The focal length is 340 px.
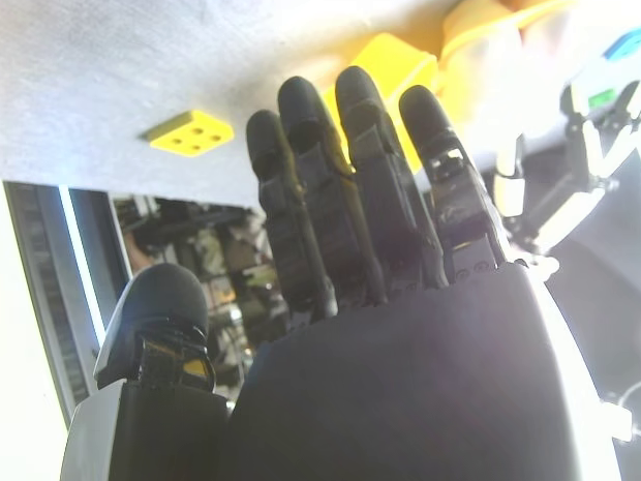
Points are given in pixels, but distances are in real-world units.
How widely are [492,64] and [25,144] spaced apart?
0.258 m

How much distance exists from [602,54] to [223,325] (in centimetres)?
99.9

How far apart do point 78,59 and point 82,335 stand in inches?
12.81

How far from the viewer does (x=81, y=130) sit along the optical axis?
0.204 meters

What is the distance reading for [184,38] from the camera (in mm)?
164

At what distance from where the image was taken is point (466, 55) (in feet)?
0.597

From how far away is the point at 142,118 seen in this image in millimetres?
210

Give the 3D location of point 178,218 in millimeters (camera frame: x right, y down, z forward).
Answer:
(-319, -48, 799)

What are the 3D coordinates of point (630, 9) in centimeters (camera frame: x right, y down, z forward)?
(22.4, -16.8, 23.1)

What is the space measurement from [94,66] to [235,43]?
0.064 m

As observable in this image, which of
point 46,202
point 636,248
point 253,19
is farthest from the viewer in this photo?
point 636,248

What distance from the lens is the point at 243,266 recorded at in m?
1.013

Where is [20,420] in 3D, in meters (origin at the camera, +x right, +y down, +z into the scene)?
(-0.286, 0.172, 0.330)

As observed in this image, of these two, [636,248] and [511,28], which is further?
[636,248]

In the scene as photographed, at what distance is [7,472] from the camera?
31.5cm

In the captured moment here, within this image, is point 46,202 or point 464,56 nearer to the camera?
point 464,56

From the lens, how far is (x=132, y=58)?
16.6 centimetres

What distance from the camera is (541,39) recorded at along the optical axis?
0.176 meters

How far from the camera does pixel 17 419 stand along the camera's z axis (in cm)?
32.8

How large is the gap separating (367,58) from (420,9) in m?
0.037

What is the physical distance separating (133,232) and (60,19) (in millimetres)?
655

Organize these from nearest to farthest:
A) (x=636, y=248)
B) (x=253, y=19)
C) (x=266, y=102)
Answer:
(x=253, y=19)
(x=266, y=102)
(x=636, y=248)

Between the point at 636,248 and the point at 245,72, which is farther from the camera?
the point at 636,248
